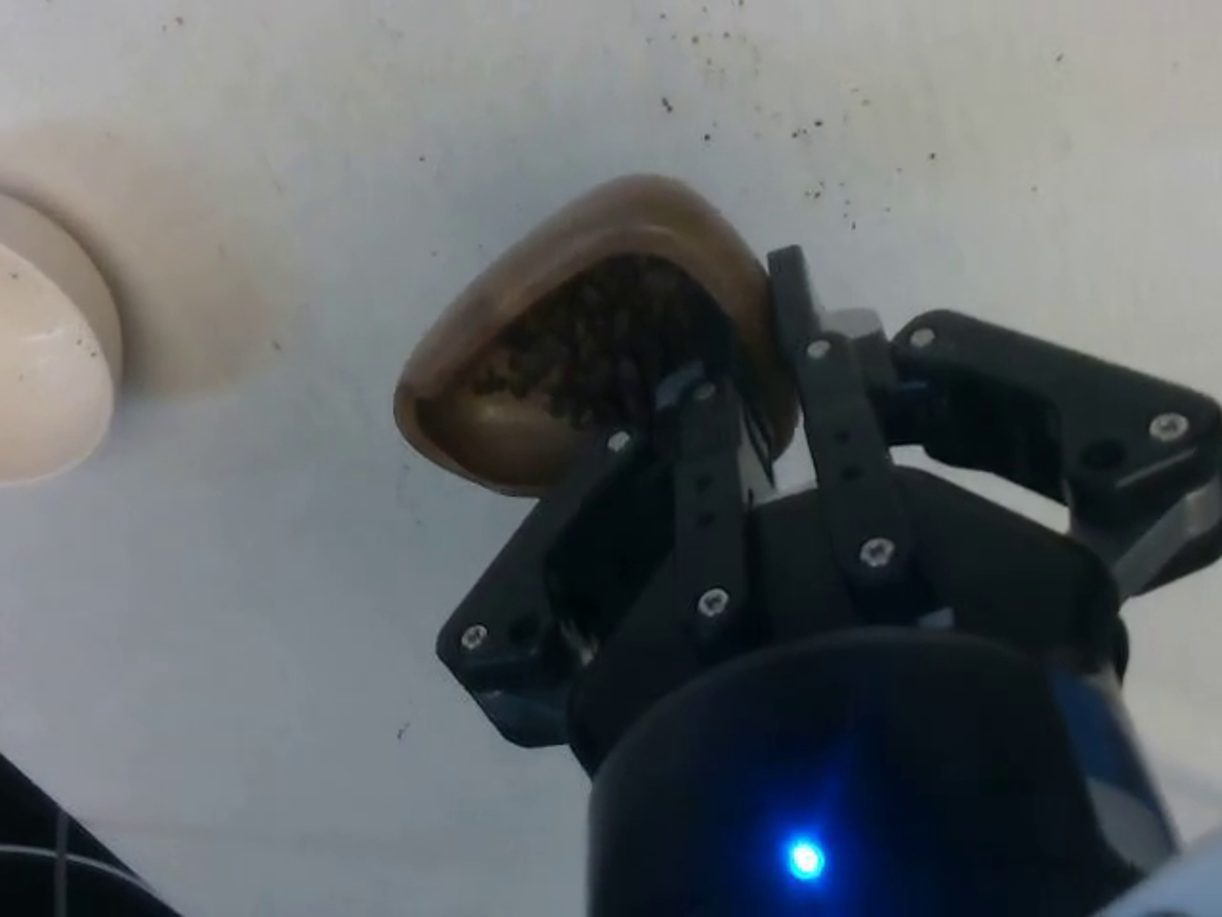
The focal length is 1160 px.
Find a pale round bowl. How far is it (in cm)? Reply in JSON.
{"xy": [62, 342], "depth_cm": 45.6}
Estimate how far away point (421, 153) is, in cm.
40.5
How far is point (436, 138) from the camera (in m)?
0.40
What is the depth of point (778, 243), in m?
0.42
